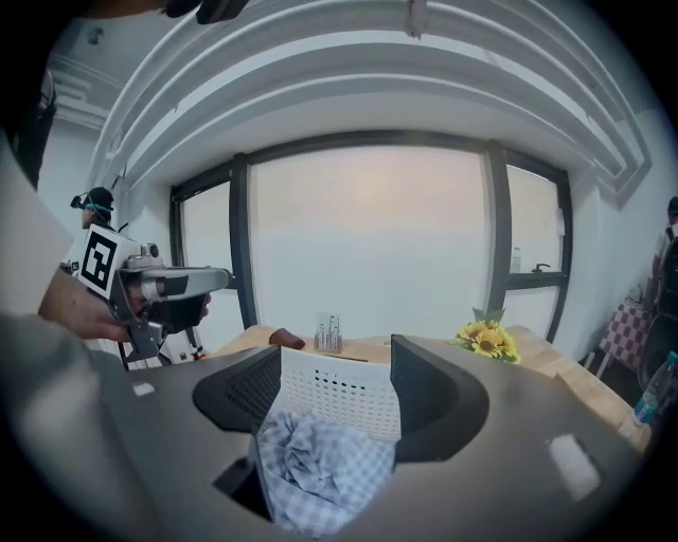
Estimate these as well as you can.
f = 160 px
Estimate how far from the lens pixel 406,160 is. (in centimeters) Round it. 78 cm, roughly.
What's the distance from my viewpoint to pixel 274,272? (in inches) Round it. That's 40 in.
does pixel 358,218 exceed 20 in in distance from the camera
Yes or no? yes
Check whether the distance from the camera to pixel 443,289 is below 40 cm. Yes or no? no
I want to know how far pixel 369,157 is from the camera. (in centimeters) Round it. Estimated at 81 cm.
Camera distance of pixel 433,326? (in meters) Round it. About 0.89 m from the camera.
